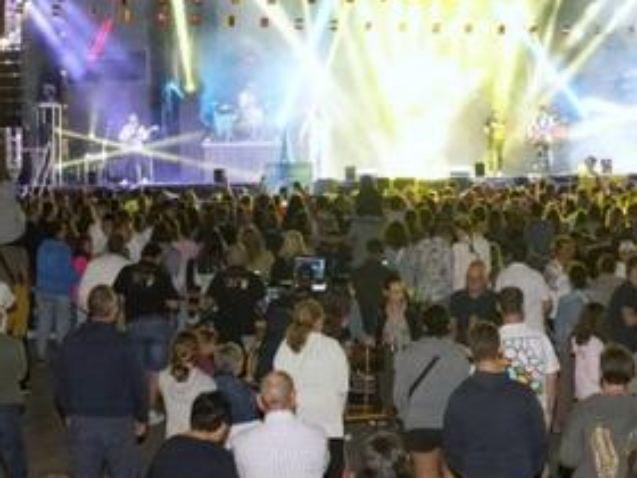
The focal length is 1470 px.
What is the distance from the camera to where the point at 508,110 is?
31.8 metres

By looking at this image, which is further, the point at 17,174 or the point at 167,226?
the point at 17,174

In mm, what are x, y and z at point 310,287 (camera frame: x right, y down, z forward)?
(-65, 406, 12395)

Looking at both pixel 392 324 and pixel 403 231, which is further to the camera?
pixel 403 231

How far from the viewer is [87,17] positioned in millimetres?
31024

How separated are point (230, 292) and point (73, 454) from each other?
103 inches

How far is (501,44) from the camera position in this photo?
105 feet

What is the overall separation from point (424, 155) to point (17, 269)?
18.3 meters

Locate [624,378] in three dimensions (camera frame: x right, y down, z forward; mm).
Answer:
(1478, 673, 7123)

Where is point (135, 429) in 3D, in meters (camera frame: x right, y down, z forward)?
(-1.14, 1.18, 9.25)

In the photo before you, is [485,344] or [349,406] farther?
[349,406]

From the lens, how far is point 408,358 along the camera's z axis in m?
8.87

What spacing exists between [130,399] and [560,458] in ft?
9.40

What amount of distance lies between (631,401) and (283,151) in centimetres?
2463

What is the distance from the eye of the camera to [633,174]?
1154 inches

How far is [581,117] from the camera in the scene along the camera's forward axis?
3110 cm

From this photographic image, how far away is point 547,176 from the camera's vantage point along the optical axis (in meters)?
29.3

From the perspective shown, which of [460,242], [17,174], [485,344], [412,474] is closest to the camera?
[412,474]

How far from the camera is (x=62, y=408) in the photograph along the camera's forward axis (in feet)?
29.9

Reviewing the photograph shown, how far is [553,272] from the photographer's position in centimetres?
1246

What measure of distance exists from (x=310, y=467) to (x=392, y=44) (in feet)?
86.7

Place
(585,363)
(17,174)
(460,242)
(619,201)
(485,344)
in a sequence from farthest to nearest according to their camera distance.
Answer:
(17,174), (619,201), (460,242), (585,363), (485,344)

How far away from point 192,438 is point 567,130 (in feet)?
83.3
